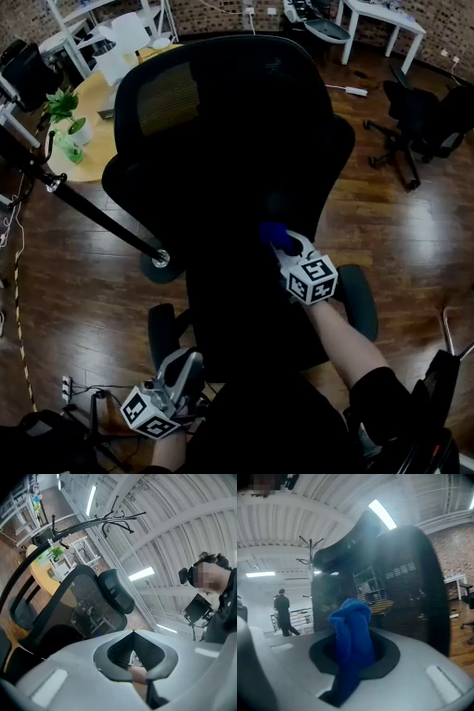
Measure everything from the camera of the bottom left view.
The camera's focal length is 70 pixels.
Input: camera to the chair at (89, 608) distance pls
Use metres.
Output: It's roughly 0.38 m from the lens.
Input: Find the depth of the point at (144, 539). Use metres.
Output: Maybe 1.42 m.
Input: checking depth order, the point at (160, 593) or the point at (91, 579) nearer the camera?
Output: It's the point at (91, 579).
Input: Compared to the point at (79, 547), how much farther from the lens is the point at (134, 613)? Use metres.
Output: by 1.03 m
